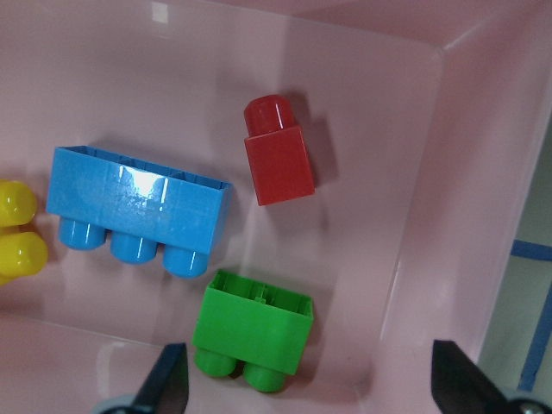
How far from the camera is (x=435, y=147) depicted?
0.751ft

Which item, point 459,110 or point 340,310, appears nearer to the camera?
point 459,110

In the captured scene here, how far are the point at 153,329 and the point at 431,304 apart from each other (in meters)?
0.175

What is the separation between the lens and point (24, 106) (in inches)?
9.78

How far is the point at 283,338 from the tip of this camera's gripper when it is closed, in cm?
7.1

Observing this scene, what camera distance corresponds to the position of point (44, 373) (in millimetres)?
226

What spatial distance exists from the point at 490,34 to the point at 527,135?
0.065 metres

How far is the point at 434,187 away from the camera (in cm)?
22.0

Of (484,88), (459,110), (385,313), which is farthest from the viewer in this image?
(385,313)

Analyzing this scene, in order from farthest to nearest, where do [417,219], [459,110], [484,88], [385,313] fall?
[385,313]
[417,219]
[459,110]
[484,88]

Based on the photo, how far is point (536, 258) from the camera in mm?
251

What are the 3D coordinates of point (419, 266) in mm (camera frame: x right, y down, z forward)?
(78, 32, 220)

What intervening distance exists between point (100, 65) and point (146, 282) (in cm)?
13.8

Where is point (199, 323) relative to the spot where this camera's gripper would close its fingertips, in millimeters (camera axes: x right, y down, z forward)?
(-56, 9, 69)

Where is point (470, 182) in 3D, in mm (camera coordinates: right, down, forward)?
(89, -11, 185)

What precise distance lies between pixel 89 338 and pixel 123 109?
151 mm

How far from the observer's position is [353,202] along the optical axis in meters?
0.248

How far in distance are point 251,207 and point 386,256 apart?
90 millimetres

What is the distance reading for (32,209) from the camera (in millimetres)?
242

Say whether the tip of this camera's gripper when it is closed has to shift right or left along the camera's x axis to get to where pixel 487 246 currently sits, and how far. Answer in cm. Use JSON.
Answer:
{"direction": "right", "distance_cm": 7.3}

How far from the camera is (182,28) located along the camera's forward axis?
0.237 meters

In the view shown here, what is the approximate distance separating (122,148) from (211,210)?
7.9 cm

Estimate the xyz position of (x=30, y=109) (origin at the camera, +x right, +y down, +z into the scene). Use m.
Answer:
(-0.154, -0.060, 0.249)

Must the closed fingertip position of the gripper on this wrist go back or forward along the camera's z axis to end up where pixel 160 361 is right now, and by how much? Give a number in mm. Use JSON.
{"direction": "back", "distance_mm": 30}

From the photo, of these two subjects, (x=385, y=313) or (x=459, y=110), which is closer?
(x=459, y=110)

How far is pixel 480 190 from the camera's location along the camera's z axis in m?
0.175

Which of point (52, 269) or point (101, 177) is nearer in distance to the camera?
point (101, 177)
